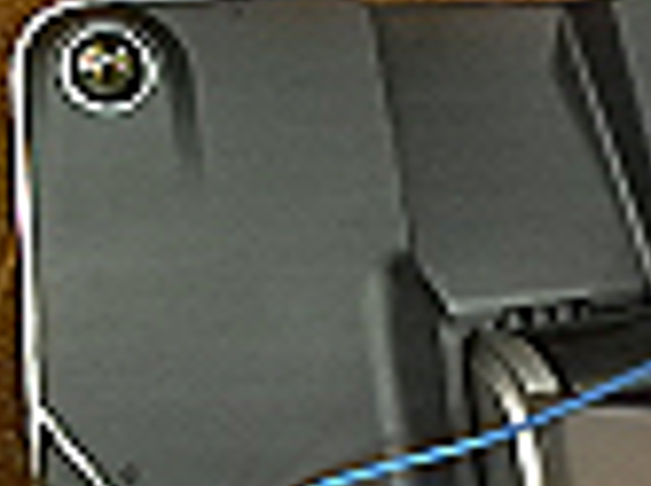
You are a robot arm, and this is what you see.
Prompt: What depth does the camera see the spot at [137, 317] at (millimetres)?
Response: Its depth is about 411 mm.

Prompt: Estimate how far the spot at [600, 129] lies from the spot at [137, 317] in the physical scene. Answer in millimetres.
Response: Approximately 361 mm.

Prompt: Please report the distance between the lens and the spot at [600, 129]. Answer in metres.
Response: 0.532 m or so.

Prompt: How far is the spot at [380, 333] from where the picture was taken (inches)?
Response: About 16.6 in from the camera.

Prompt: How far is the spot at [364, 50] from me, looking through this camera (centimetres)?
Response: That's 47.0 cm.

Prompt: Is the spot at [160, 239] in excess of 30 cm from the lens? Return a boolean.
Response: true

